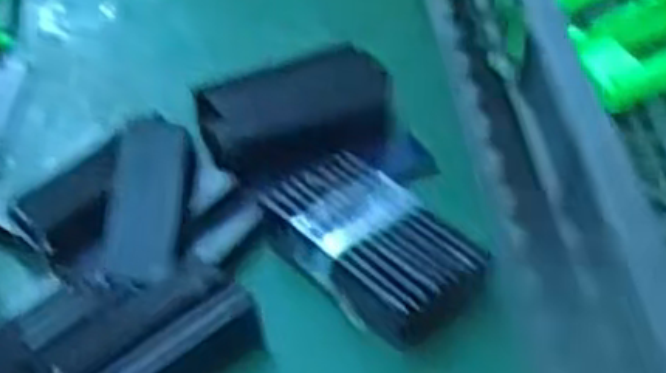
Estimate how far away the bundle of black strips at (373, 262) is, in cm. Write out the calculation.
Edge pixels: (293, 172), (452, 320)
Actual size ≈ 10.3 cm
Size in the image = √((452 − 293)² + (320 − 172)²) = 217 px
Focal length ≈ 1100 px
Depth = focal length × actual size / size in the image = 1100 × 10.3 / 217 = 52.2 cm
